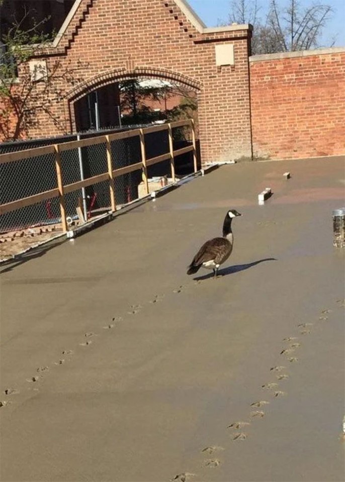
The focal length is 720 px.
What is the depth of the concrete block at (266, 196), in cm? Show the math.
Edges: (271, 189), (258, 203)
Real size ≈ 38.9 cm
Size in the image = sqrt((271 - 258)^2 + (203 - 189)^2) = 19 px
Depth = focal length * real size / size in the image = 720 * 38.9 / 19 = 1474.1 cm
